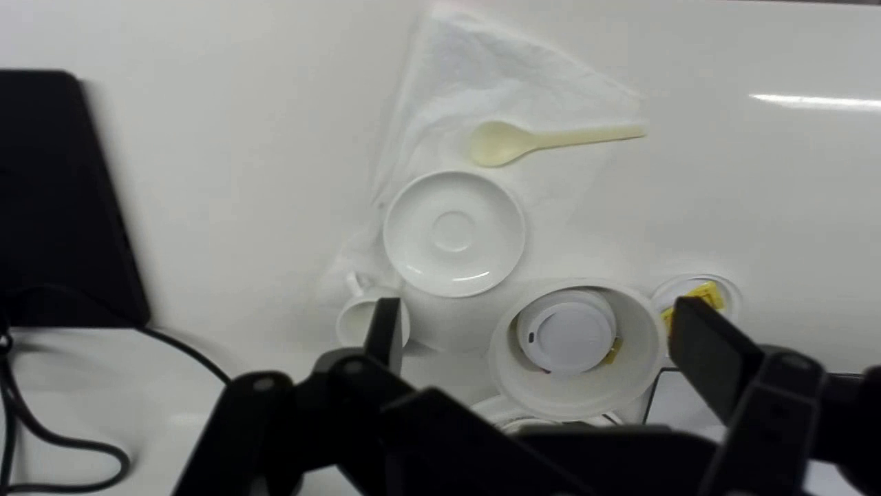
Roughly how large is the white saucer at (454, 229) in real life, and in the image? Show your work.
Physical size ≈ 12.2 cm
Opposite edges: (383, 233), (525, 233)
Apparent size = 525 - 383 = 142 px
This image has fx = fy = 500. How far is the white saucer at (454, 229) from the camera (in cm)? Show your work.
Distance from the camera = focal length · physical size / apparent size = 500 · 12.2 / 142 = 43.0 cm
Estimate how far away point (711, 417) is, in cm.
53.6
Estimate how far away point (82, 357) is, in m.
0.506
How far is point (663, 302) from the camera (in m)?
0.470
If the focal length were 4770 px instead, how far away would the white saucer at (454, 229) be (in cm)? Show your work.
Distance from the camera = focal length · physical size / apparent size = 4770 · 12.2 / 142 = 409.8 cm
